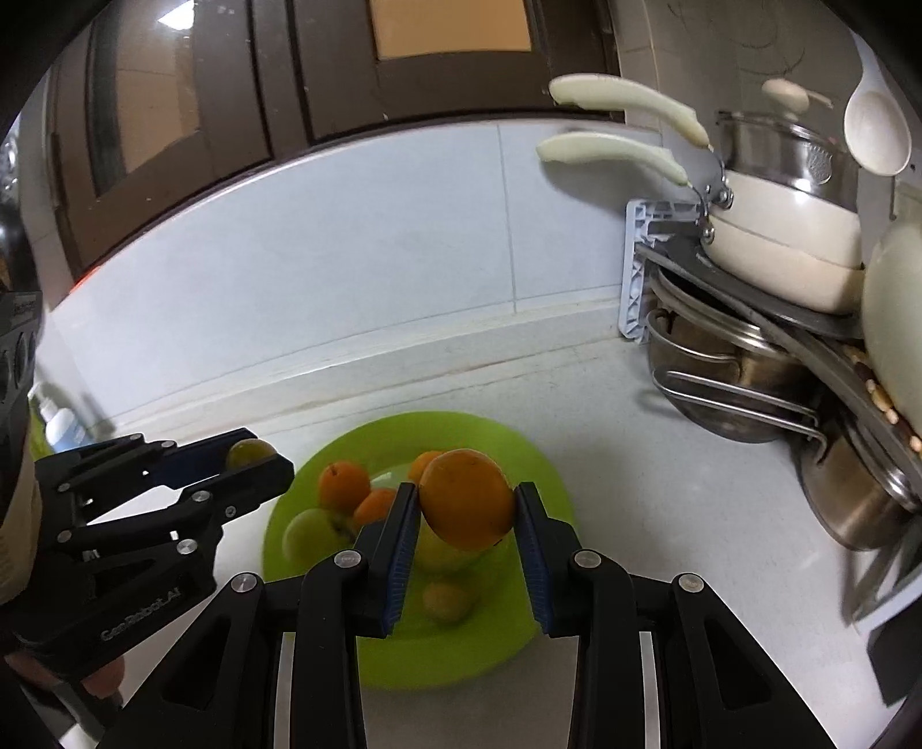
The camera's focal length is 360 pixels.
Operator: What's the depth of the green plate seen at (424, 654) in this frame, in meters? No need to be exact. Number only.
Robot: 0.16
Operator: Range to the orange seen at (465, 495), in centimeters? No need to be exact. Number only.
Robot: 10
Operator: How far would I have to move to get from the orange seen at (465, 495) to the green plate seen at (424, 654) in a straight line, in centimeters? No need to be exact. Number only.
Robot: 13
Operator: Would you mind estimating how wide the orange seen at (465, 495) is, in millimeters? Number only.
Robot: 29
